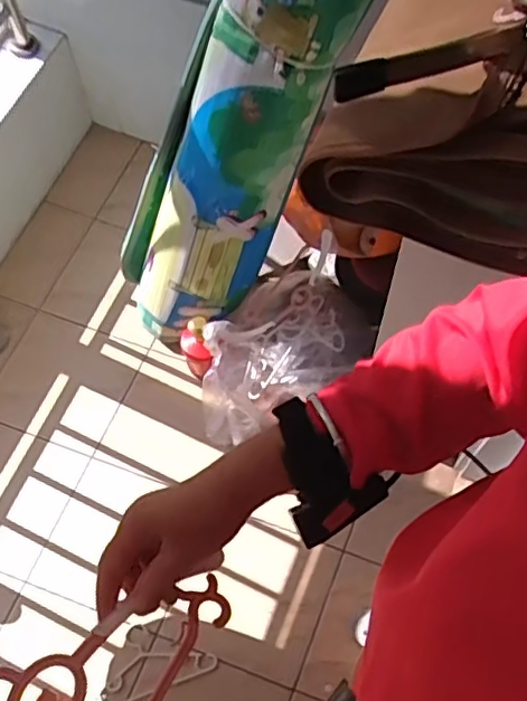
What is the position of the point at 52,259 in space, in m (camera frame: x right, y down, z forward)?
(-0.499, -0.199, 1.631)

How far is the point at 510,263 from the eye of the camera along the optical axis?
68.0cm

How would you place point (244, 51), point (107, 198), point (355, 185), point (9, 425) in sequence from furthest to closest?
point (107, 198) → point (9, 425) → point (244, 51) → point (355, 185)

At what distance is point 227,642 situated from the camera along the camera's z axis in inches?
48.19

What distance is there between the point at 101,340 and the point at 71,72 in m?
0.639

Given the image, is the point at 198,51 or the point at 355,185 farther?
the point at 198,51

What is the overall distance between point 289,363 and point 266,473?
95.9 cm

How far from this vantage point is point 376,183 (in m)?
0.681

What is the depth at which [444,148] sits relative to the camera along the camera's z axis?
61.7 cm

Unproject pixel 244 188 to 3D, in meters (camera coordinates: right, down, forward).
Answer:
(-0.028, -0.263, 1.162)

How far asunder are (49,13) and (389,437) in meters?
1.577

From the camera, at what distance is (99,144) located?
5.867 feet

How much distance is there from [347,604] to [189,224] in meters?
0.795

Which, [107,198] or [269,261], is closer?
[269,261]

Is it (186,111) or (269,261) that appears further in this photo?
(269,261)

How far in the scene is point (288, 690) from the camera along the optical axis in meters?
1.183

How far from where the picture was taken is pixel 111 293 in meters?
1.571

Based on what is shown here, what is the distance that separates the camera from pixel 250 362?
4.526 ft

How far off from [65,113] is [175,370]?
2.316 feet

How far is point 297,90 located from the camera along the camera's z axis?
40.99 inches

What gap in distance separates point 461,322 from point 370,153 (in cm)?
32.5

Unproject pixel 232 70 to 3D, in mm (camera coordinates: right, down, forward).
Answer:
(-41, -395, 1031)

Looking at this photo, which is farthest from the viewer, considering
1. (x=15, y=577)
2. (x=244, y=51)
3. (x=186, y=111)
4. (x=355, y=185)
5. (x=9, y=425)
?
(x=9, y=425)
